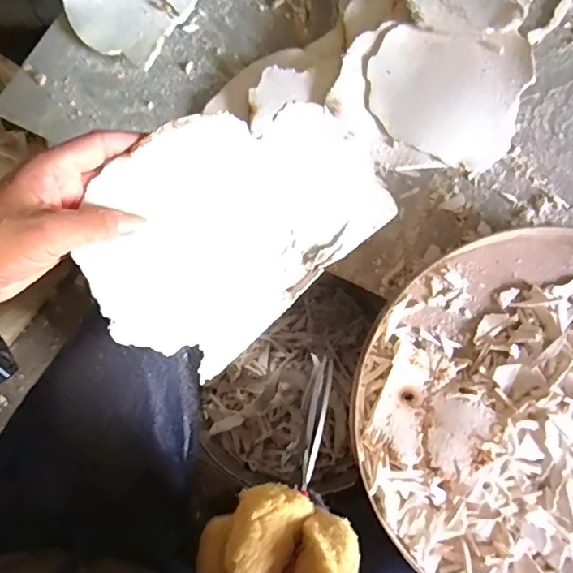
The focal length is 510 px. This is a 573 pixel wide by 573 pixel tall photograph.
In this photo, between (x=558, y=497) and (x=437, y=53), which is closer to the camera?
(x=558, y=497)

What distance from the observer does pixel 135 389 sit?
0.443 m

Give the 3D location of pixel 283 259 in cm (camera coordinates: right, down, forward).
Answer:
(-0.2, -1.8, 34.0)

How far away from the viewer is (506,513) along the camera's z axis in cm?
40.7

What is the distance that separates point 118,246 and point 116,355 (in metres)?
0.145

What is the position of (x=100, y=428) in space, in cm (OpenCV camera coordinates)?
(-15.6, 11.9, 42.8)

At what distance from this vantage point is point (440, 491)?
412 mm

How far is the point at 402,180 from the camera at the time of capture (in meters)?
0.473

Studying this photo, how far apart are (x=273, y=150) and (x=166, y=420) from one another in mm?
264

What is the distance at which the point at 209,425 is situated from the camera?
673 mm

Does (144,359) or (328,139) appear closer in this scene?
(328,139)

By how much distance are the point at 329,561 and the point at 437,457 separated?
154 mm

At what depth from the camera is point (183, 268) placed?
0.338 metres

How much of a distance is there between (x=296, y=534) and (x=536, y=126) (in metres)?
0.419

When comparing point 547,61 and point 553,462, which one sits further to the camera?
point 547,61

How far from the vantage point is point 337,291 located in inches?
29.13

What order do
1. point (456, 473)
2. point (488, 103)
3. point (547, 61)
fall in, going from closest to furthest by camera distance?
point (456, 473), point (488, 103), point (547, 61)

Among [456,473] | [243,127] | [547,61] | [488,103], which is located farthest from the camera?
[547,61]

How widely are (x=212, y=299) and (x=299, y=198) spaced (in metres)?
0.088

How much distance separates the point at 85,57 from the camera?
0.489 m

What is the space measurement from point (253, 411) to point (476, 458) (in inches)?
13.08

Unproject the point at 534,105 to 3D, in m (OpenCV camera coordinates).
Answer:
(0.238, -0.173, 0.491)

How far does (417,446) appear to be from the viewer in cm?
40.7
